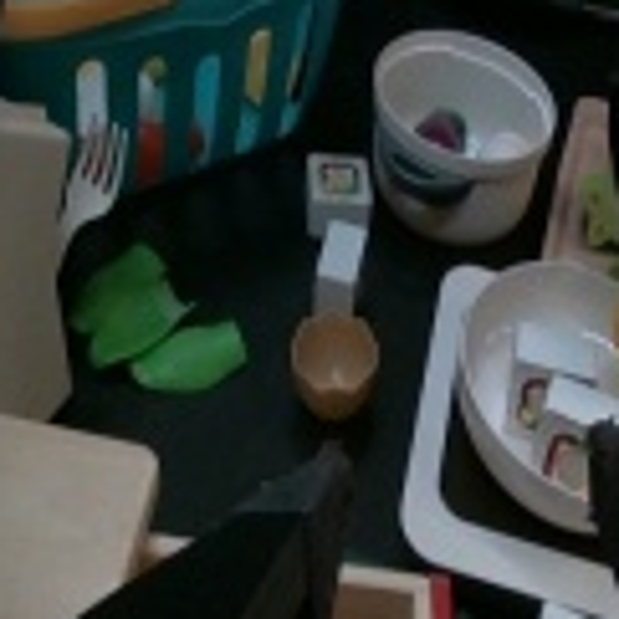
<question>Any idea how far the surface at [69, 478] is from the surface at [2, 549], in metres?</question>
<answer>0.022 metres.</answer>
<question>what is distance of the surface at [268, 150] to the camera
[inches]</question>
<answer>19.3 inches.</answer>
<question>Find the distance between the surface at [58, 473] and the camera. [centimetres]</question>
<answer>23.7 centimetres.</answer>
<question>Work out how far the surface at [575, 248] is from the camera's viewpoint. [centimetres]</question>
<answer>45.2 centimetres.</answer>
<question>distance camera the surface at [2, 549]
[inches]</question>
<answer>8.8 inches.</answer>
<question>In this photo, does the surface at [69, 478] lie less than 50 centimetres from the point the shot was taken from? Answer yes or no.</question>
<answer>Yes.</answer>
